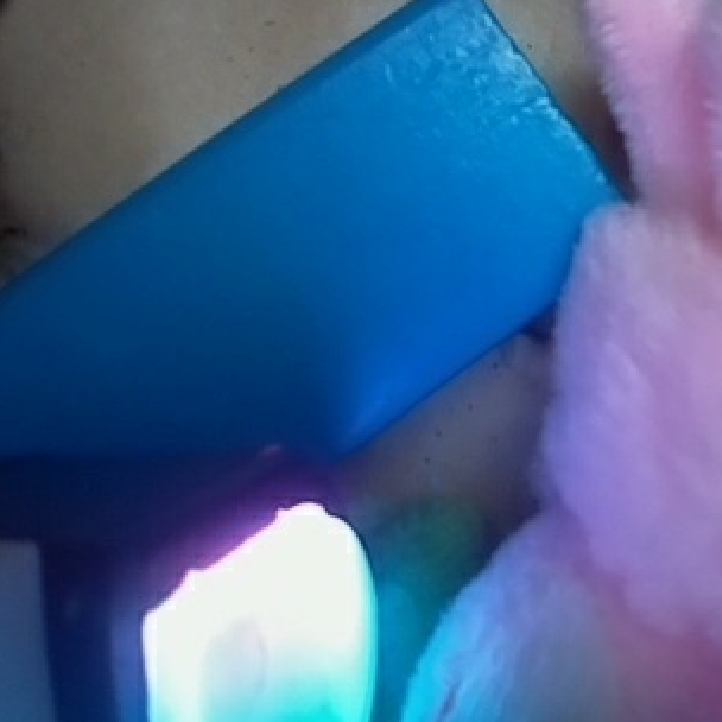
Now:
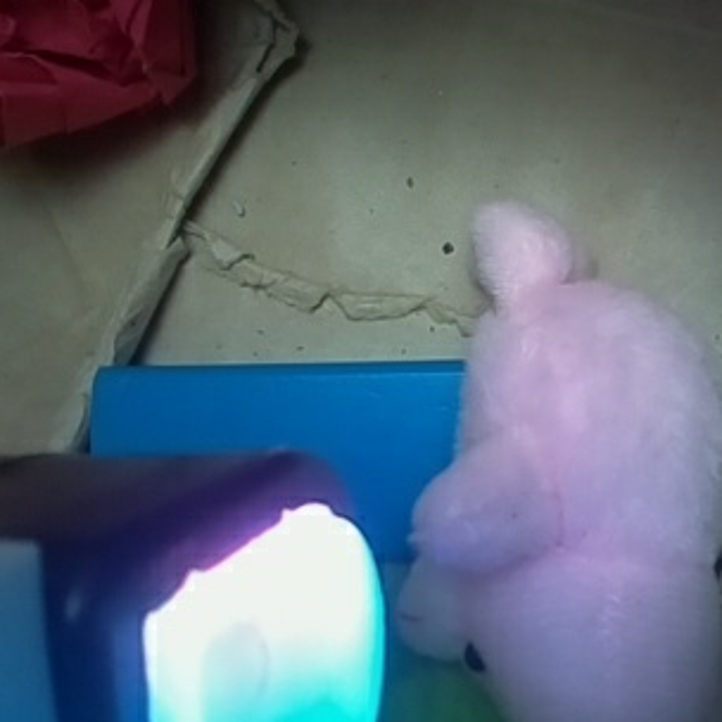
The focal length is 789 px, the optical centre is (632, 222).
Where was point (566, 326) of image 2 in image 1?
moved
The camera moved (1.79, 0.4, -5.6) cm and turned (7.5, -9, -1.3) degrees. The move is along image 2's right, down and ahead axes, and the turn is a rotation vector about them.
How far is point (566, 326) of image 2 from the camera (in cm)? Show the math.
Match in image 1: it moved, so can't triangulate
Depth ~ 11.2 cm
